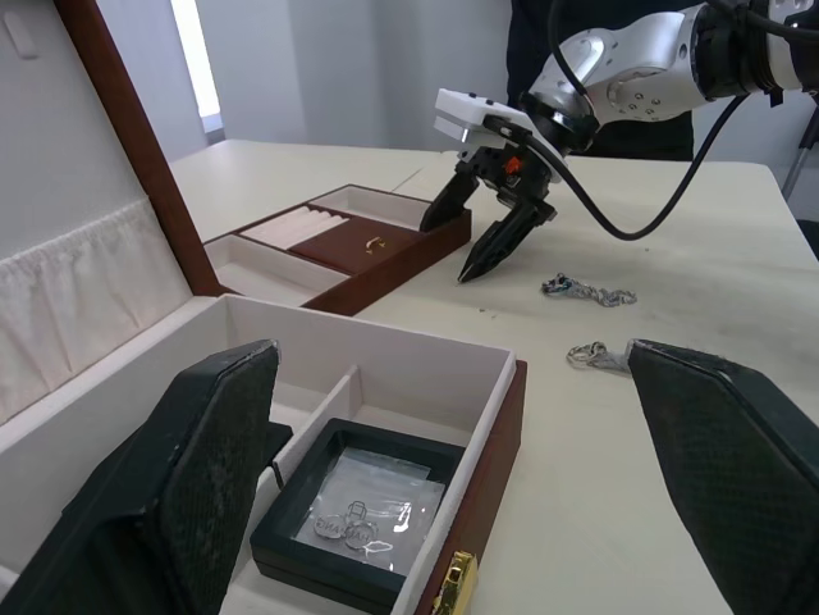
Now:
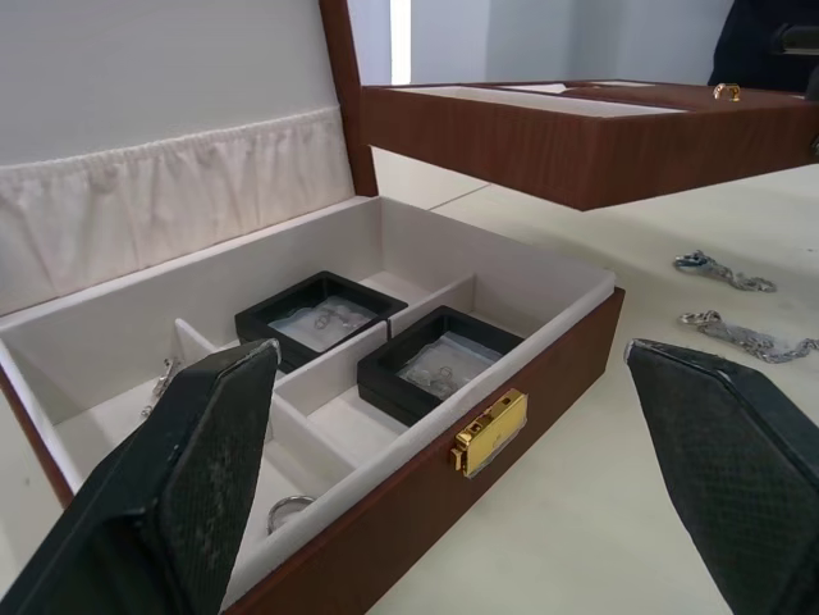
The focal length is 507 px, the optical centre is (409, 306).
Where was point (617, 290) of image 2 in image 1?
[519, 364]
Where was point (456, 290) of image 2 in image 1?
[342, 392]
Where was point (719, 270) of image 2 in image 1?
[585, 291]
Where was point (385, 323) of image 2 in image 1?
[272, 469]
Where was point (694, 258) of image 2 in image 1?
[559, 282]
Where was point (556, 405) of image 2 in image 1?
[491, 517]
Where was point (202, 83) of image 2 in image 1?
out of view
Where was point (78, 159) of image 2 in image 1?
out of view
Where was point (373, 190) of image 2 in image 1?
[213, 287]
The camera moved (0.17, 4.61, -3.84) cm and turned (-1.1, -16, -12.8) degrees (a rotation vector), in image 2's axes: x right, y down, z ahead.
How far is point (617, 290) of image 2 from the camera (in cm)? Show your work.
In image 1: (519, 364)
Lens distortion: small
Corrected for the turn = (519, 364) rotated by (1.1, 16, 12.8) degrees = (662, 402)
Parallax in y = 402 - 290 = 112 px
Pixels from centre = 402 - 306 = 96 px
Depth = (focal length × move down - pixels from centre × move ahead) / parallax = (507 × 4.61 - 96 × (-3.84)) / 112 = (2337.27 - (-368.64)) / 112 = 2705.91 / 112 = 24.2 cm
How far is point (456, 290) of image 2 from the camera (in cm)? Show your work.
In image 1: (342, 392)
Lens distortion: small
Corrected for the turn = (342, 392) rotated by (1.1, 16, 12.8) degrees = (467, 381)
Parallax in y = 381 - 290 = 91 px
Pixels from centre = 381 - 306 = 75 px
Depth = (focal length × move down - pixels from centre × move ahead) / parallax = (507 × 4.61 - 75 × (-3.84)) / 91 = (2337.27 - (-288)) / 91 = 2625.27 / 91 = 28.8 cm
